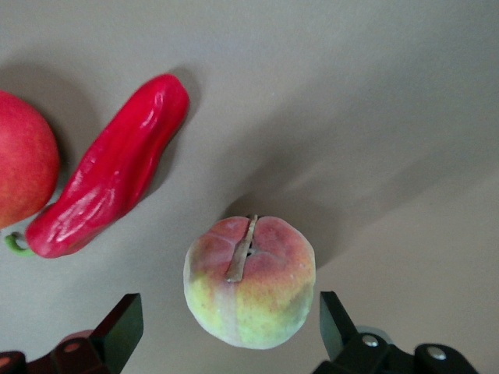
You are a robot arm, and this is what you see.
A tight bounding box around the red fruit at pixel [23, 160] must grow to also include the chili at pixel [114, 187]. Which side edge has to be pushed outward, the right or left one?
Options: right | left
right
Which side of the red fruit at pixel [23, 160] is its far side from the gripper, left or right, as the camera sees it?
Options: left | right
left
